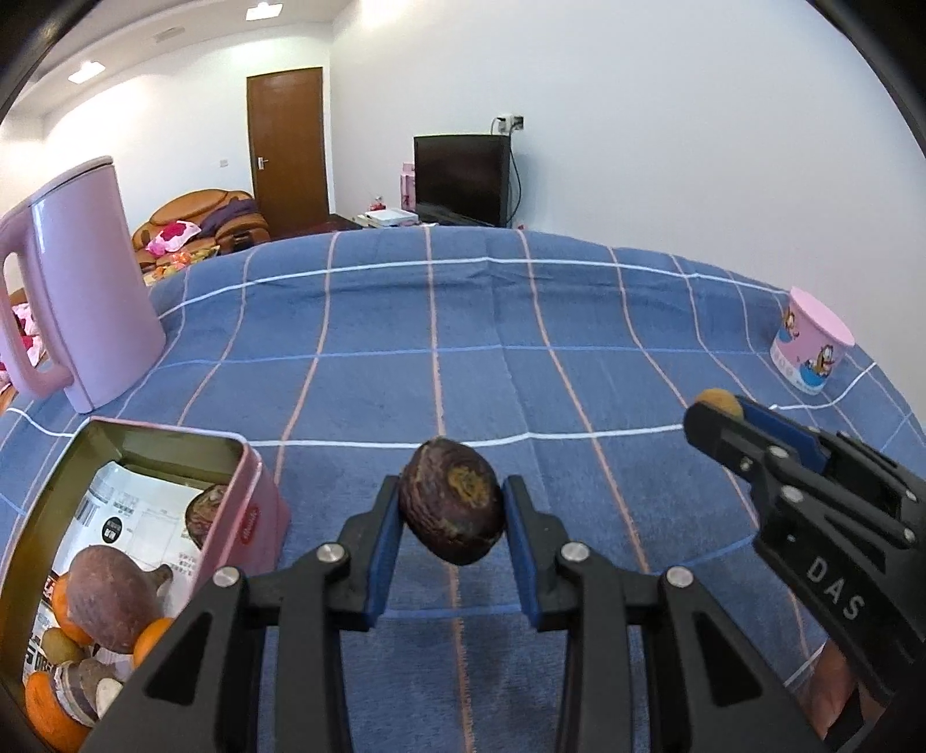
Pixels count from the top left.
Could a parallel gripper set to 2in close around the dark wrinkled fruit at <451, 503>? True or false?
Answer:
true
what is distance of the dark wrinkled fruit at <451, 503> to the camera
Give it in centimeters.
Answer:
Depth: 10.0cm.
